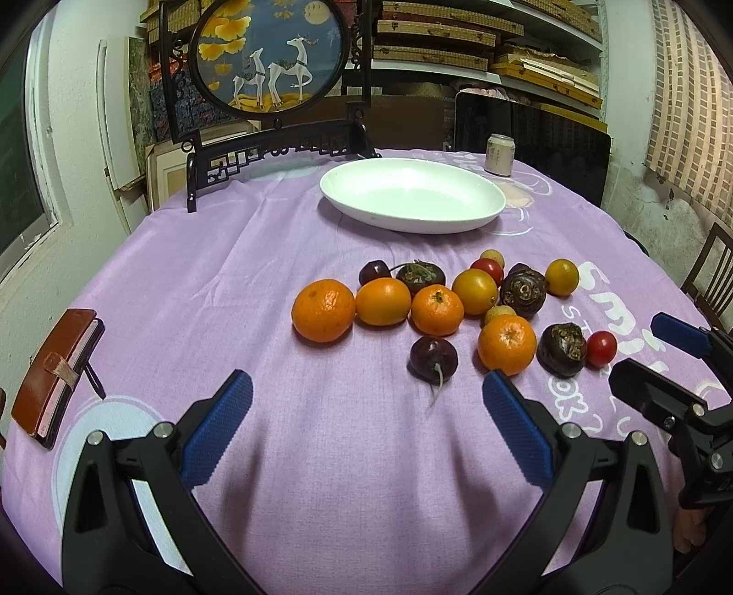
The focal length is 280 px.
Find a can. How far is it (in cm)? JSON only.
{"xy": [500, 147], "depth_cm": 50.0}
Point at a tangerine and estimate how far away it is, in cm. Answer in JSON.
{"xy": [436, 306], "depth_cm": 18.9}
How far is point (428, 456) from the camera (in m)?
0.132
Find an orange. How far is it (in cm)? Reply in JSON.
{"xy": [324, 308], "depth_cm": 17.9}
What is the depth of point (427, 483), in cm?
12.0
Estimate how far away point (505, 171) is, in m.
0.531
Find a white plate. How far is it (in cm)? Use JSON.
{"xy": [390, 193], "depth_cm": 40.0}
